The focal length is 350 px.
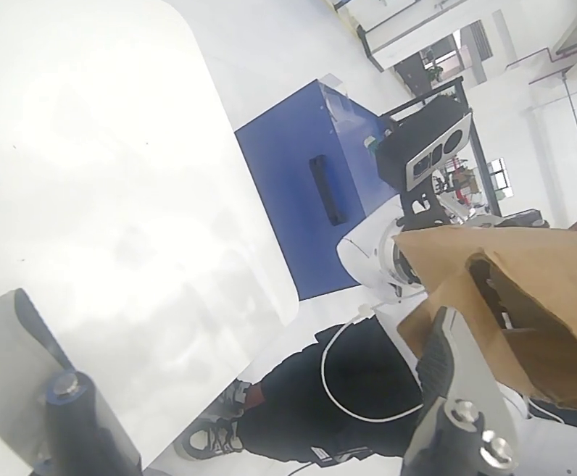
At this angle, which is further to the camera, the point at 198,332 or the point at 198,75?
the point at 198,75

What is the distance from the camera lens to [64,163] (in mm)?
357

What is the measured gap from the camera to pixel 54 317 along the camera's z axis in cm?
29.1

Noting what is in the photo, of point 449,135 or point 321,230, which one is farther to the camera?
point 321,230

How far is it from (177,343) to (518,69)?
7.83m

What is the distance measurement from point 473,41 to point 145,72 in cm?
749.4

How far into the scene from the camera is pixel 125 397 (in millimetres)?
316

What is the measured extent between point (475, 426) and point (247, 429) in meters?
1.09

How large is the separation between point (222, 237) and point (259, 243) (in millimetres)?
100

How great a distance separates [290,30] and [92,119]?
11.515 feet

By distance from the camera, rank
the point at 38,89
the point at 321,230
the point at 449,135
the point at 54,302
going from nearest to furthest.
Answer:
the point at 449,135 < the point at 54,302 < the point at 38,89 < the point at 321,230

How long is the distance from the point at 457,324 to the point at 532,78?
310.59 inches

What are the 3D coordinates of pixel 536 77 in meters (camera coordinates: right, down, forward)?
(4.170, -2.685, 6.281)

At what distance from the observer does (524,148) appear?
6277 millimetres

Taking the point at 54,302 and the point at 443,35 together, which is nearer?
the point at 54,302

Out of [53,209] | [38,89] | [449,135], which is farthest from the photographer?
[38,89]

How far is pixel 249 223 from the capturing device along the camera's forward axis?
62.3 cm

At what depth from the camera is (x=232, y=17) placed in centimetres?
249.3

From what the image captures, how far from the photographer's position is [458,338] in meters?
0.11

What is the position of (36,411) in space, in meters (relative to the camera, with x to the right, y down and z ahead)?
(-0.052, 0.035, 0.062)

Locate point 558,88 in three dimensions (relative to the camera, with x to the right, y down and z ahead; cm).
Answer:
(445.3, -246.1, 612.6)

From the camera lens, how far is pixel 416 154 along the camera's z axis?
0.26 m

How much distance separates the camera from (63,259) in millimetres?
319
